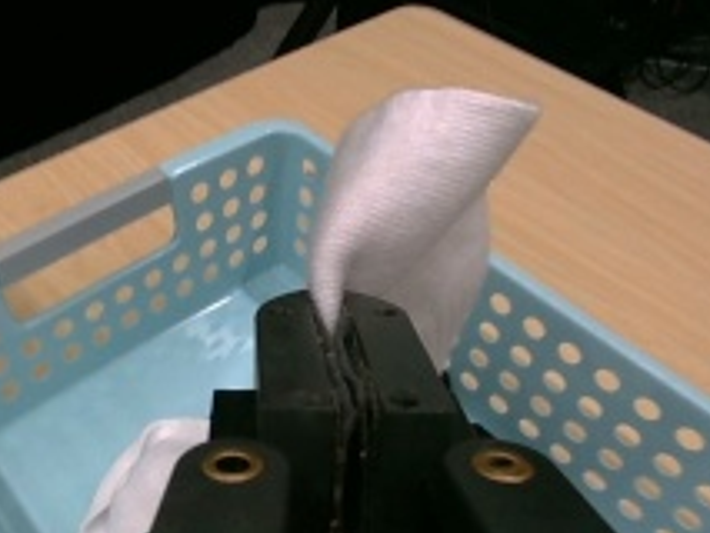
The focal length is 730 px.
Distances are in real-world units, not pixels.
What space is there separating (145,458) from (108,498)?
0.020 meters

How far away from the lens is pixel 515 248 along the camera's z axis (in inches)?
15.81

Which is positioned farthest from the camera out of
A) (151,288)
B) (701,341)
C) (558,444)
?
(701,341)

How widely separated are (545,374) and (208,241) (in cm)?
15.2

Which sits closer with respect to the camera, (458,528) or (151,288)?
(458,528)

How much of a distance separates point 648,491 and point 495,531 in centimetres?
22.5

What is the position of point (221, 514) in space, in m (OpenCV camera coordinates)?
(-0.012, 0.022, 0.062)

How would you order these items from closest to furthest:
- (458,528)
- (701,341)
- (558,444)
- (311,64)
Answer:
1. (458,528)
2. (558,444)
3. (701,341)
4. (311,64)

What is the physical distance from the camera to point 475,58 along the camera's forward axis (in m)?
0.540

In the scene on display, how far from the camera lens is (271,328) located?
101 millimetres

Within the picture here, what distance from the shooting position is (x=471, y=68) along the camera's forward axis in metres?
0.530

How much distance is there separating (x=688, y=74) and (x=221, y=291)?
172.0 cm

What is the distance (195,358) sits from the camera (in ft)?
1.066

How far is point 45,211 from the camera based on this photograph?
1.289 ft

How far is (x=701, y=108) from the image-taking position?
1.711 metres

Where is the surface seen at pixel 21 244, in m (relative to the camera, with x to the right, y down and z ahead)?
(-0.123, -0.008, 0.256)

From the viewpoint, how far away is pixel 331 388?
8.2 centimetres

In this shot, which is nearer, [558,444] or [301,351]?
[301,351]

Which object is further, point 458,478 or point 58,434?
point 58,434

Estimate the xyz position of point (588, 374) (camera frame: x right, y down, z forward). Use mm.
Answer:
(79, 38, 260)

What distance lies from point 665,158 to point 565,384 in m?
0.255

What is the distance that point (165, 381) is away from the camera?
31.5cm

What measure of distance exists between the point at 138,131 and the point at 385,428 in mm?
416
